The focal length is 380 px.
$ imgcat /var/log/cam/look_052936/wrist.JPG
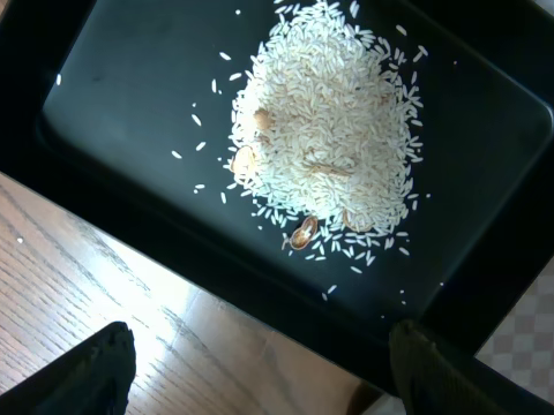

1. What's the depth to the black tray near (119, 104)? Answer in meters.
0.197 metres.
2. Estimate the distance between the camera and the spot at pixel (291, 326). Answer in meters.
0.192 metres.
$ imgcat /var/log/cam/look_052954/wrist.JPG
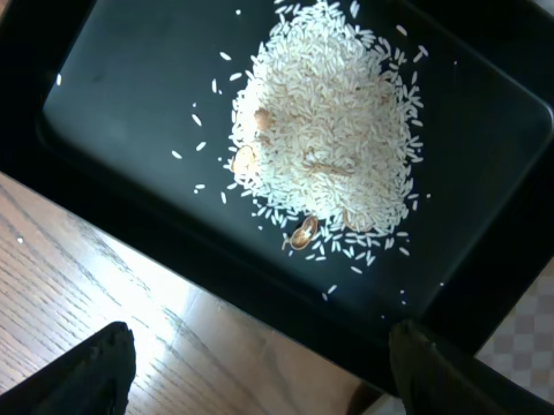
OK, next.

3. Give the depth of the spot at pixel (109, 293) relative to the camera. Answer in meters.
0.218 metres.
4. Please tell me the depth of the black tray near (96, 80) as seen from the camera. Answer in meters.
0.194 metres.
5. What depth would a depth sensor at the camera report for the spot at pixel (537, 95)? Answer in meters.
0.209 metres.
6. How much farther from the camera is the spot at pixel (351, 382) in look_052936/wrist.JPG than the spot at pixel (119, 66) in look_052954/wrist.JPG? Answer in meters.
0.046 metres.
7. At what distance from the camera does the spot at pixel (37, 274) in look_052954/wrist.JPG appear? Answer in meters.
0.214 metres.
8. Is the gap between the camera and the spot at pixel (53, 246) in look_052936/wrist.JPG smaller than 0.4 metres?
Yes.
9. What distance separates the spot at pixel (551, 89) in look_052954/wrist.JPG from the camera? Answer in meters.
0.202 metres.
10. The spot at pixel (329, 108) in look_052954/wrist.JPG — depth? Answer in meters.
0.200 metres.
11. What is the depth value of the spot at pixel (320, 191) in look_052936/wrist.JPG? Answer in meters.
0.209 metres.
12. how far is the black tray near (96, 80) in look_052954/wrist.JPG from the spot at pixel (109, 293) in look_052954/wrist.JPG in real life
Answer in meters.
0.122 metres.
